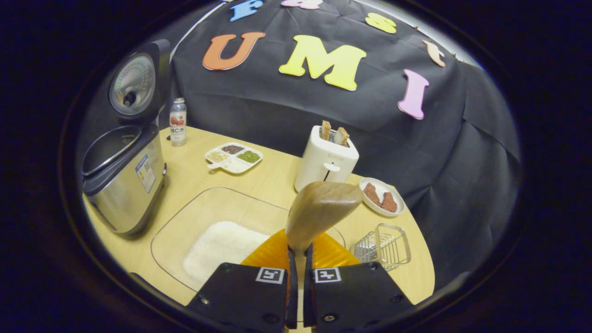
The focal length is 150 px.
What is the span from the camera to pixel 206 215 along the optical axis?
0.796ft

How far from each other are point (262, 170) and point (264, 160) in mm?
69

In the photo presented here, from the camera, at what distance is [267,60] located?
0.49m

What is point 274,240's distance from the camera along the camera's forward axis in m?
0.11

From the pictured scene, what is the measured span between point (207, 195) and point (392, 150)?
810mm

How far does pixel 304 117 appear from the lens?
2.030 ft

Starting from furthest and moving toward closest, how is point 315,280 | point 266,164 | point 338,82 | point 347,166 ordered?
point 338,82
point 266,164
point 347,166
point 315,280

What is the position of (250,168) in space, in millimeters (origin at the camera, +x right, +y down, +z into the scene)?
(-143, -3, 435)

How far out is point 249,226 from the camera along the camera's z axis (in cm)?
25.4

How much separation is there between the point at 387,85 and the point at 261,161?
2.291 feet

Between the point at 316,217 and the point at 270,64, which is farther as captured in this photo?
the point at 270,64

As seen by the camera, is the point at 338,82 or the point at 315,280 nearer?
the point at 315,280

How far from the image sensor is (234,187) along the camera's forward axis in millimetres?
342

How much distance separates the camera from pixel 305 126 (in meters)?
0.64

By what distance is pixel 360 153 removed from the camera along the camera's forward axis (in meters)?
0.68

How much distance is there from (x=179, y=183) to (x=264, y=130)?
46.5 centimetres

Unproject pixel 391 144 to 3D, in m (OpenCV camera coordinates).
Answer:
(0.474, -0.141, 0.643)

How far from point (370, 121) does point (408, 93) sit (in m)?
0.31

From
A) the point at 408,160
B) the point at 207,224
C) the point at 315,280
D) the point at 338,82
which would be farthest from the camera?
the point at 408,160

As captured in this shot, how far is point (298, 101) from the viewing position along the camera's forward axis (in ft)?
1.92

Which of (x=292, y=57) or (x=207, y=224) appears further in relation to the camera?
(x=292, y=57)

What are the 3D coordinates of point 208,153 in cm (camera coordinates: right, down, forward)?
(-29.5, -6.0, 42.6)

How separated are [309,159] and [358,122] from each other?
1.411ft
